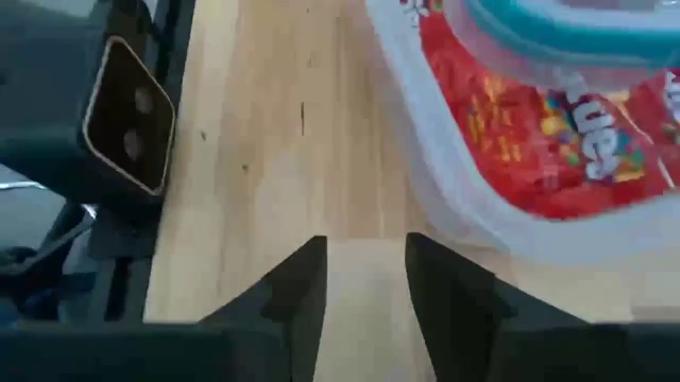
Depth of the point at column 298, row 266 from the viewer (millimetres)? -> 79mm.
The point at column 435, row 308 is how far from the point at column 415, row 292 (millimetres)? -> 14mm.
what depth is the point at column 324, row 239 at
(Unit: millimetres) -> 96mm.
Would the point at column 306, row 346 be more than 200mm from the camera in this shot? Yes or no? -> No.
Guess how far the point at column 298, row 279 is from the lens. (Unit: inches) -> 2.8in.
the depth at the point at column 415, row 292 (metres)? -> 0.097m.
